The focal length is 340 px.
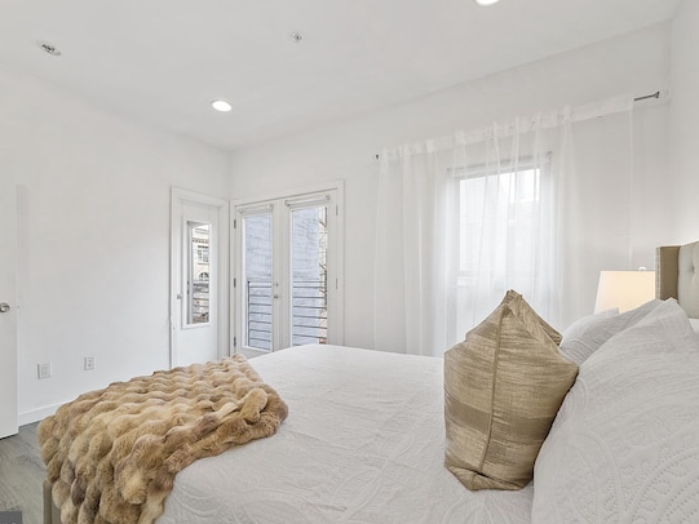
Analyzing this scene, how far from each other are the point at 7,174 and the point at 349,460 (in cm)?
320

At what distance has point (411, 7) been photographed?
205 cm

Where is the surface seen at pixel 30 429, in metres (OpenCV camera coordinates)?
(-2.46, 1.29, 2.55)

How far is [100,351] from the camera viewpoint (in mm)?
3076

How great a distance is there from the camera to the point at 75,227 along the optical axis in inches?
116

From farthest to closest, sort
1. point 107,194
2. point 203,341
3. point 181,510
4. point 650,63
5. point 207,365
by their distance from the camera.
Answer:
point 203,341 → point 107,194 → point 650,63 → point 207,365 → point 181,510

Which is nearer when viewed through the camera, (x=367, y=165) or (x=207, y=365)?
(x=207, y=365)

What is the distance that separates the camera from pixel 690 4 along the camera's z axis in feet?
6.06

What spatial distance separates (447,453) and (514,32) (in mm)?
2590

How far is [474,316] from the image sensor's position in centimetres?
264

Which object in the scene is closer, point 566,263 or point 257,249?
point 566,263

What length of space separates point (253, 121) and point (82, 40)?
1478 millimetres

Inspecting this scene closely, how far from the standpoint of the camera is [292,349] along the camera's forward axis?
2.43m

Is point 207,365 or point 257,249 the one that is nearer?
point 207,365

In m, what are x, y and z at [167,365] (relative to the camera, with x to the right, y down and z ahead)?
(-1.97, 1.12, 3.60)

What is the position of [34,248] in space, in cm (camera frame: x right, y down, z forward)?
(-256, -11, 270)

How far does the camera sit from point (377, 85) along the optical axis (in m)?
2.88

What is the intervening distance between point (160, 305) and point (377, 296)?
234cm

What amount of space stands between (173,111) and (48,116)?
97cm

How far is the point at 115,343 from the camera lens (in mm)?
3188

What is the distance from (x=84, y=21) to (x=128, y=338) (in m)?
2.61

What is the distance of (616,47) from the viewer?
7.51 ft

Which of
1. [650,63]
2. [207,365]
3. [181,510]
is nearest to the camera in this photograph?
[181,510]
